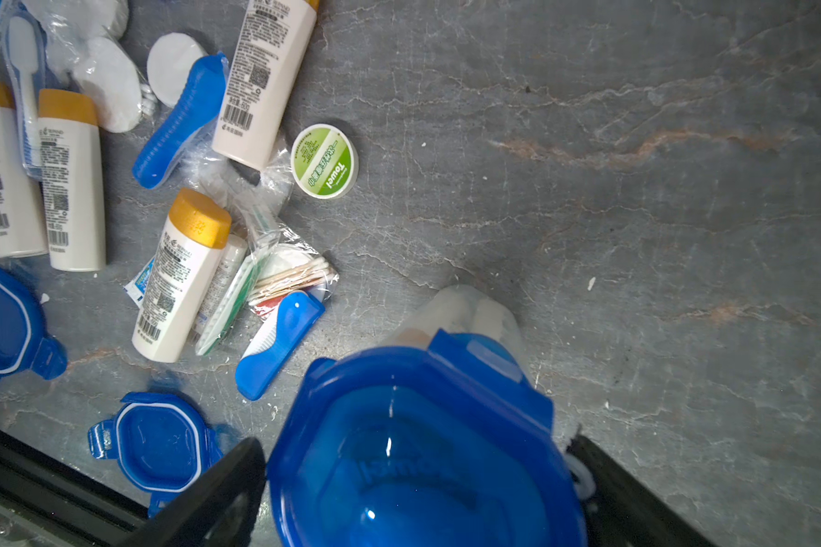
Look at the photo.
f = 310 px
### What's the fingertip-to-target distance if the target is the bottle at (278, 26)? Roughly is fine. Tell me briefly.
Something like 9 inches.

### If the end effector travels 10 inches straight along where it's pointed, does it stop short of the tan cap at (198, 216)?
Nope

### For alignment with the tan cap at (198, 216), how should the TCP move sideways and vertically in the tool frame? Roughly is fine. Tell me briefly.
Move 5 inches to the left and 1 inch up.

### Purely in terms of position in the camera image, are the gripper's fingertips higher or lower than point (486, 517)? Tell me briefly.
The gripper's fingertips are higher in the camera image.

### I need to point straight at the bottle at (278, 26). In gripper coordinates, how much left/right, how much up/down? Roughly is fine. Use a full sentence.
It's 3 inches to the left and 5 inches up in the gripper's frame.

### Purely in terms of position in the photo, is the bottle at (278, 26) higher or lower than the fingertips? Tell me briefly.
In the photo, the bottle at (278, 26) appears higher than the fingertips.

